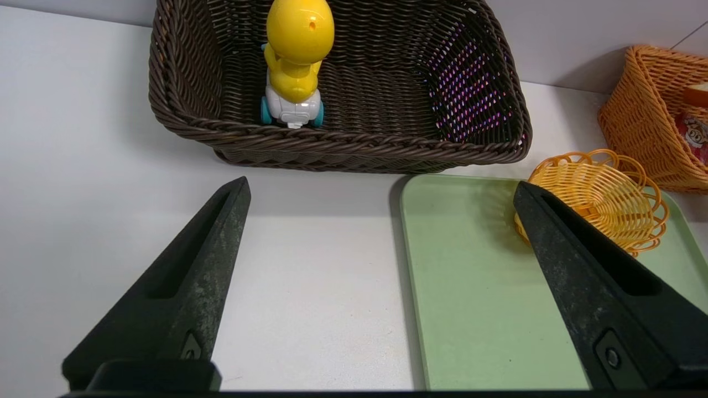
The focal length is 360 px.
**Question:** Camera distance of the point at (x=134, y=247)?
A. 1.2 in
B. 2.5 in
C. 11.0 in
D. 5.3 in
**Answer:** C

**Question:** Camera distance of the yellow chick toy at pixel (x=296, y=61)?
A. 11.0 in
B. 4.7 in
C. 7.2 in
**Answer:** A

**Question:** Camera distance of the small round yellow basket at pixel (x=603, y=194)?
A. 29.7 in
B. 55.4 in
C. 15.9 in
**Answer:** C

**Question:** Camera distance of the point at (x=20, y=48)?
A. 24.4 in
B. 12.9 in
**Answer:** B

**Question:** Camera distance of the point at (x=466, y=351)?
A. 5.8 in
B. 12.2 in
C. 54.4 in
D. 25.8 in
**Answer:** B

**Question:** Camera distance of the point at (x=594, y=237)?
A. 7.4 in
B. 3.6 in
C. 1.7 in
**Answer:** B

